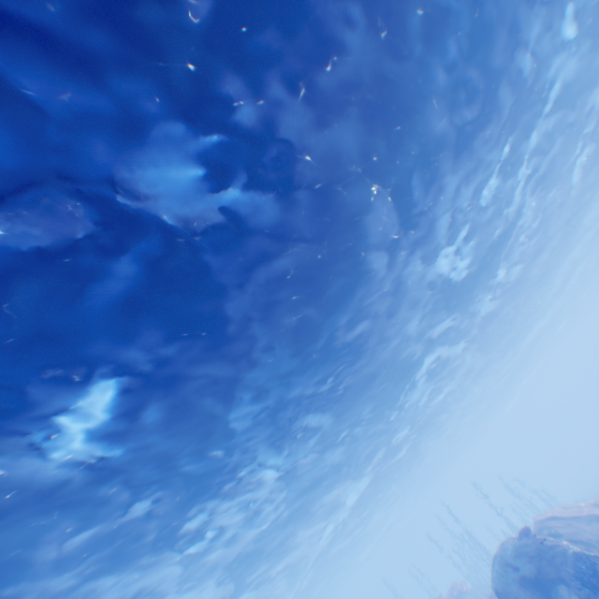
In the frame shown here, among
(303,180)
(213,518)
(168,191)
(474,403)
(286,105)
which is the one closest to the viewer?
(168,191)

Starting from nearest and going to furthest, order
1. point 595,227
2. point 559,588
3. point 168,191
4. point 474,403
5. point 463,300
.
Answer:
point 168,191 < point 559,588 < point 463,300 < point 595,227 < point 474,403

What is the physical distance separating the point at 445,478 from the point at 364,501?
43.5m

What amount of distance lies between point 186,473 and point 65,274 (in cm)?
881

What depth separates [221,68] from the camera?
18.5 feet

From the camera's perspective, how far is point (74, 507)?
8.91m

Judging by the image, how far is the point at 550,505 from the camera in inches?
1196

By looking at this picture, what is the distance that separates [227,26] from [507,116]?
1146 cm

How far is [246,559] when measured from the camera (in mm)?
19312

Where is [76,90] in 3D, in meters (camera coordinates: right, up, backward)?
(-3.51, 3.28, -4.70)

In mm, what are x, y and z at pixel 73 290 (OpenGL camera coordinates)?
(-4575, 180, -6062)

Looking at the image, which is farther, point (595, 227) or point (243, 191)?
point (595, 227)

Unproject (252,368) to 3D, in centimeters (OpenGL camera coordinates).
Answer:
(-164, -238, -1038)

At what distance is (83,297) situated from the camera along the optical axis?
623cm

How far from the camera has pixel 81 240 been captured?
225 inches

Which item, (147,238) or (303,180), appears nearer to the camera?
(147,238)

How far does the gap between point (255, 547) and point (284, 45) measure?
2489 centimetres

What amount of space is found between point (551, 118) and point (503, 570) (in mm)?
18647

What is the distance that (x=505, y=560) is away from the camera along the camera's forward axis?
35.4 feet

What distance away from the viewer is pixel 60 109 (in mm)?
4707

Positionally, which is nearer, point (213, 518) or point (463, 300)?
point (213, 518)

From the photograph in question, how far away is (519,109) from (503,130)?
3.33 ft

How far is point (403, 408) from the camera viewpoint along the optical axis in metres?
22.5
